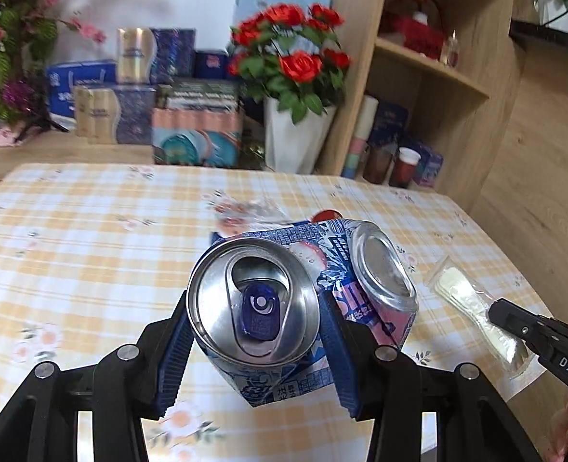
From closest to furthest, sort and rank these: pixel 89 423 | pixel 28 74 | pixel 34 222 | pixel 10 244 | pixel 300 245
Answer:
pixel 300 245, pixel 89 423, pixel 10 244, pixel 34 222, pixel 28 74

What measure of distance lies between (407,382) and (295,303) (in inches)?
2.21

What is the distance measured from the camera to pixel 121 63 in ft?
1.984

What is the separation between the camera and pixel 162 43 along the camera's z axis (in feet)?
1.973

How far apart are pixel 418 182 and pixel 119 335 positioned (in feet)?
2.980

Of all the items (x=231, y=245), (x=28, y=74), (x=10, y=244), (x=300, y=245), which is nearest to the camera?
(x=231, y=245)

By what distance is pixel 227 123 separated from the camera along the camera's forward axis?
1.933ft

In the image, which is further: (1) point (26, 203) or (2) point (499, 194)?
(2) point (499, 194)

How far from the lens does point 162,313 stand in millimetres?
310

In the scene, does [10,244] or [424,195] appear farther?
[424,195]

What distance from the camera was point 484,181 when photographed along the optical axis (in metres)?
0.794

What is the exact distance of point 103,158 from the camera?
2.070ft

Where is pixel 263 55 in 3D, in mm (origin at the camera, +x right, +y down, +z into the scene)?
(-35, -357, 528)

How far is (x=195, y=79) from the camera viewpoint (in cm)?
68.4

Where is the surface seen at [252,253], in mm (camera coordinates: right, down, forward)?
(-12, 9, 116)

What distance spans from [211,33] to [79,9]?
474 mm

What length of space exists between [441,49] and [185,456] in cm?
105.1

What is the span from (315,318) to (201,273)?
0.047 m

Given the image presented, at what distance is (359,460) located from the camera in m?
0.221

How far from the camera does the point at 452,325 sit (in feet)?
1.263

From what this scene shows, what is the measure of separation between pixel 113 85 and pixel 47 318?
659 mm

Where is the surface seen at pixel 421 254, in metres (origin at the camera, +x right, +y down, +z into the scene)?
(0.264, 0.046, 0.525)
